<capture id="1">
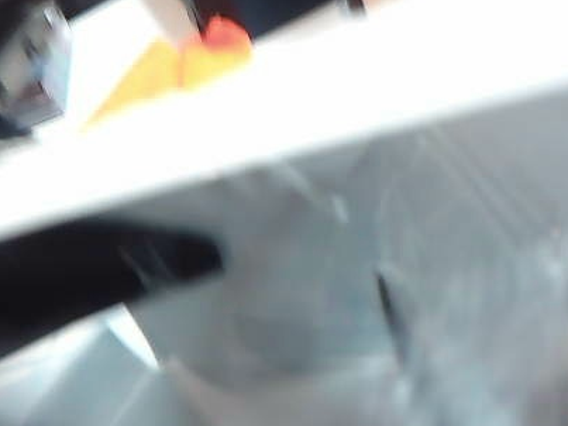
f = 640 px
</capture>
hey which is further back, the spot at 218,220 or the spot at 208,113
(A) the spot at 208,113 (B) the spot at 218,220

(B)

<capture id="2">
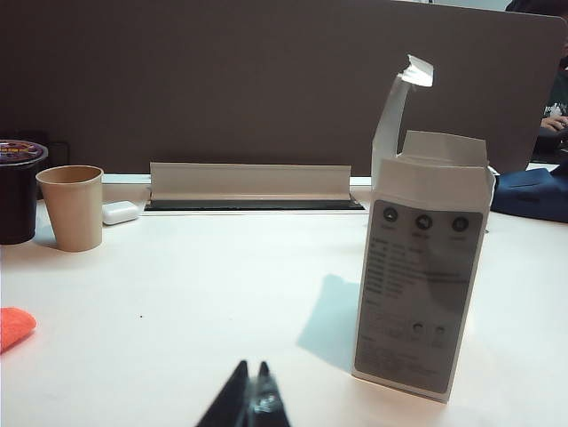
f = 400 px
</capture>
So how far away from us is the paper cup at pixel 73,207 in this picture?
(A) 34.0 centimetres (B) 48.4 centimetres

(B)

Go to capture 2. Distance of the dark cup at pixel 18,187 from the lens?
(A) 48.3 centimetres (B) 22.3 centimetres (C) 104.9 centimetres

(A)

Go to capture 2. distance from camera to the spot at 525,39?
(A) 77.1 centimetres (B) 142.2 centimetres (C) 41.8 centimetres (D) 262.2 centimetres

(A)

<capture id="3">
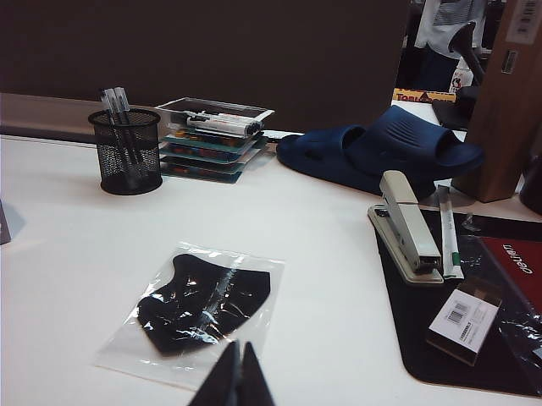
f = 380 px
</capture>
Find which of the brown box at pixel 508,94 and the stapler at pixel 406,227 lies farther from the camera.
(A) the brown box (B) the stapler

(A)

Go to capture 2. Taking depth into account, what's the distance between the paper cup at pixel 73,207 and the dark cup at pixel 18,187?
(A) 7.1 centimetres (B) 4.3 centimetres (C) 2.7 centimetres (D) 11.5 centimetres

(A)

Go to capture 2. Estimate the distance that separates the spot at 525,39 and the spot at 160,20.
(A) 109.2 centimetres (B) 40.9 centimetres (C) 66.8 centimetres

(C)

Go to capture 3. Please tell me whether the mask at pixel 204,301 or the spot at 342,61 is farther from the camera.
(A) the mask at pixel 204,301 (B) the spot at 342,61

(B)

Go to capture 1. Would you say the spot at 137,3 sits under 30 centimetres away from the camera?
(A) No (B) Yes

(A)

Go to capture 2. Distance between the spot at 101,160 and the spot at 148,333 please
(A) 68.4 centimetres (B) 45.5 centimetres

(B)

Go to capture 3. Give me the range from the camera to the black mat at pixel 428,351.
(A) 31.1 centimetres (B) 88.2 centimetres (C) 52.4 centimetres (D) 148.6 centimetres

(A)

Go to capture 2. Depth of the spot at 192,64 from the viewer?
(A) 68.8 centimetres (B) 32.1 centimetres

(A)

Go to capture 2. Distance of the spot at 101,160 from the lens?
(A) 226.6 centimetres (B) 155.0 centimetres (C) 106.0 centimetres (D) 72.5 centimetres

(D)

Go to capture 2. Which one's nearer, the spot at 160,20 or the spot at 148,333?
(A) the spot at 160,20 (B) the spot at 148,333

(B)

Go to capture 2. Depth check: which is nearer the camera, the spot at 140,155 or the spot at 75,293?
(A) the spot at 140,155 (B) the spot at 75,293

(B)

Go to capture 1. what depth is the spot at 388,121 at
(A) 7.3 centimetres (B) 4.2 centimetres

(A)

